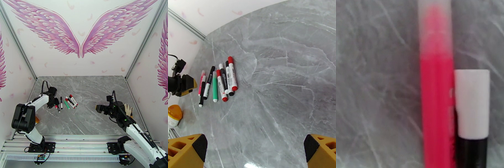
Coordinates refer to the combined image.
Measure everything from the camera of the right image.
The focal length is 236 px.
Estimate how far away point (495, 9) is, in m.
0.110
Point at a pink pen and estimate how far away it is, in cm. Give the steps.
Position in the image: (438, 129)
Endpoints: (421, 112), (454, 111)
Apparent size = √((454 − 421)² + (112 − 111)²) = 33 px
Real size ≈ 1.5 cm
Distance from the camera = focal length × real size ÷ apparent size = 236 × 1.5 ÷ 33 = 10.7 cm
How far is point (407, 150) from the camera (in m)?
0.121
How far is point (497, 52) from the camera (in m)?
0.115
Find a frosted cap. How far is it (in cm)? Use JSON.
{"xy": [433, 6], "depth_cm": 10.2}
